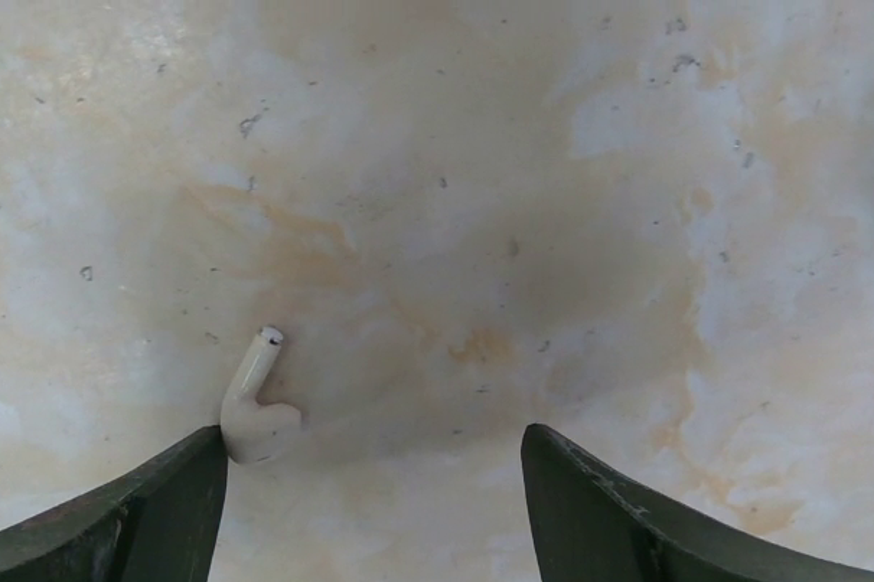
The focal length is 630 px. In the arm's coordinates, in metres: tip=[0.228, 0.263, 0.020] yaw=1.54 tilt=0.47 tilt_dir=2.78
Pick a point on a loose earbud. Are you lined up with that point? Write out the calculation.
Loose earbud: at (257, 408)
Spot straight below the gripper: (371, 422)
Gap right in the image: about -0.027 m
Gap up in the image: about 0.006 m
Image right, in the arm's axes = (cos(yaw), sin(yaw)) = (cos(1.54), sin(1.54)) = (0.031, 1.000)
Image up, in the arm's axes = (-sin(yaw), cos(yaw)) = (-1.000, 0.031)
Move = gap right * image right + gap up * image up = -0.027 * (0.031, 1.000) + 0.006 * (-1.000, 0.031) = (-0.007, -0.027) m
Target = tip + move = (0.228, 0.263) + (-0.007, -0.027) = (0.221, 0.236) m
Distance to move = sqrt((-0.007)^2 + (-0.027)^2) = 0.028 m
Lined up (within 0.02 m)? 0.028 >= 0.02, so no
